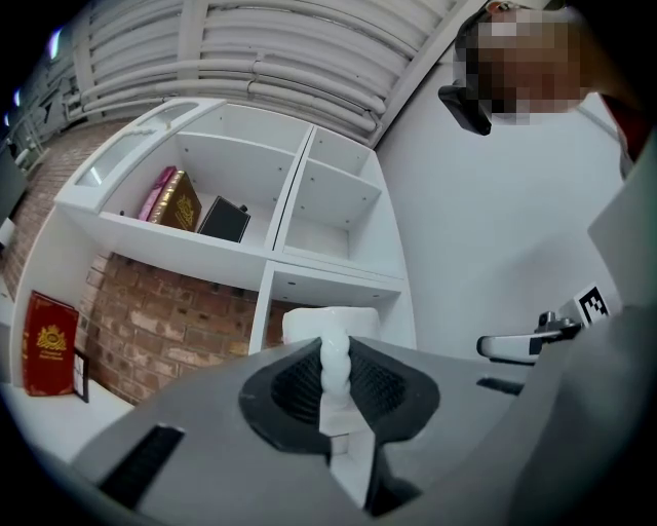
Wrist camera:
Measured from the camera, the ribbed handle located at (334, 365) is 10.2 centimeters away.
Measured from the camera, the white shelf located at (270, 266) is 23.6 centimeters away.
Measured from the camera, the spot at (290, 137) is 55.8 centimeters away.
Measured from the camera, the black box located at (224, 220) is 28.1 centimeters away.
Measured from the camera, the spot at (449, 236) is 56.2 centimeters away.
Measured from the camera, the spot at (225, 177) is 42.0 centimeters away.
